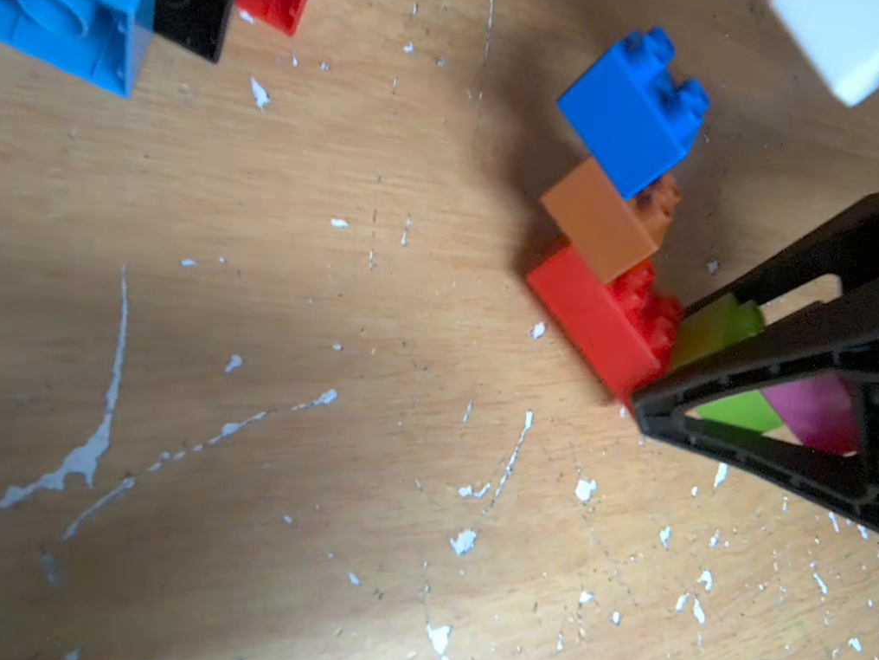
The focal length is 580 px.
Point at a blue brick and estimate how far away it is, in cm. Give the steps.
Location: (638, 117)
Edge pixels: (602, 56), (678, 163)
Size in the image = √((678 - 602)² + (163 - 56)²) = 131 px
Physical size ≈ 3.2 cm
Depth = focal length · physical size / size in the image = 580 · 3.2 / 131 = 14.2 cm
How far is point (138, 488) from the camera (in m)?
0.134
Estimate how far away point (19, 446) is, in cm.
12.4
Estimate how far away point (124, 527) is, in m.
0.131
